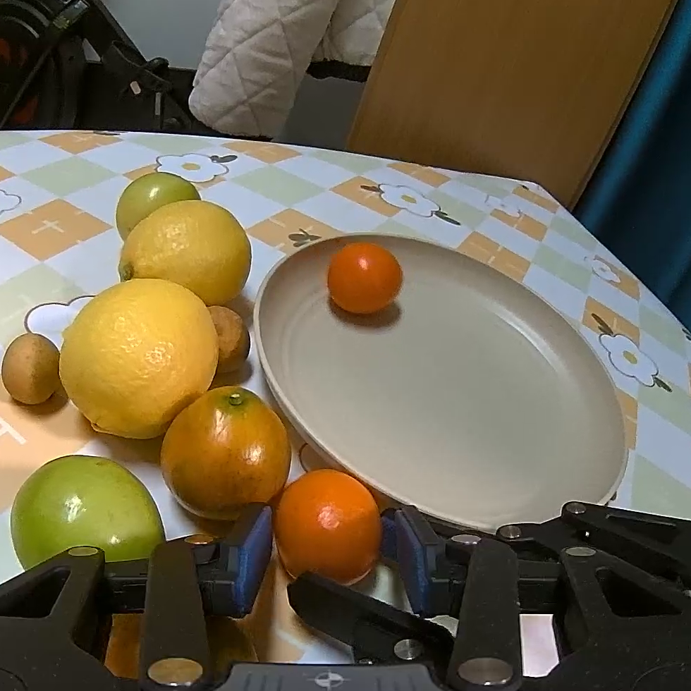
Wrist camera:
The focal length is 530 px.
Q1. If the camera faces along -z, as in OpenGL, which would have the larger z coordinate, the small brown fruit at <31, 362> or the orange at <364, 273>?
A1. the small brown fruit

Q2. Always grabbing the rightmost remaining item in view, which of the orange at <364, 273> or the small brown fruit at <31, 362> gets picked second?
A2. the small brown fruit

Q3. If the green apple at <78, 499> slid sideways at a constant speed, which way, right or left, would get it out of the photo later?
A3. right

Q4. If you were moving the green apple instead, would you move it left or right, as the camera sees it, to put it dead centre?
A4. right

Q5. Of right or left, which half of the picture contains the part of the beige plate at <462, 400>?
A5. right

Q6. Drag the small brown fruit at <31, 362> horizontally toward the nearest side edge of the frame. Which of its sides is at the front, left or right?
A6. left

